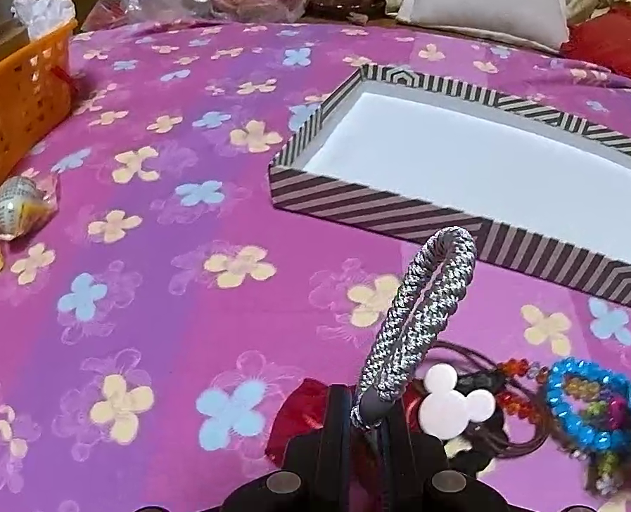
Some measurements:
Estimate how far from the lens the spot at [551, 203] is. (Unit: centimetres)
32.3
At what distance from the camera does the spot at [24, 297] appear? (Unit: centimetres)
25.9
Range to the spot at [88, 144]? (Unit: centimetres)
40.5
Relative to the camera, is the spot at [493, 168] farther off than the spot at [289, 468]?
yes
